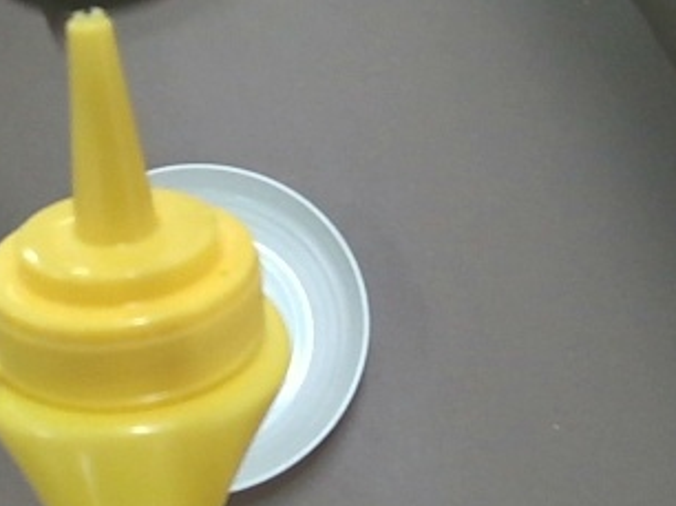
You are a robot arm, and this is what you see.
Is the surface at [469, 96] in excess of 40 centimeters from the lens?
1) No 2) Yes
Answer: 2
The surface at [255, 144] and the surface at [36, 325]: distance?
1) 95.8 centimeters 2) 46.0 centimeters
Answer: 2
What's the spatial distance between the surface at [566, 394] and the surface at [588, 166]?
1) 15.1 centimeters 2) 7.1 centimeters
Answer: 1
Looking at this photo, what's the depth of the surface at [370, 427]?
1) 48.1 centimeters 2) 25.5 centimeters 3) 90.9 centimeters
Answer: 1
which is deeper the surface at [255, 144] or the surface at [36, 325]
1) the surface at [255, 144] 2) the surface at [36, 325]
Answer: 1
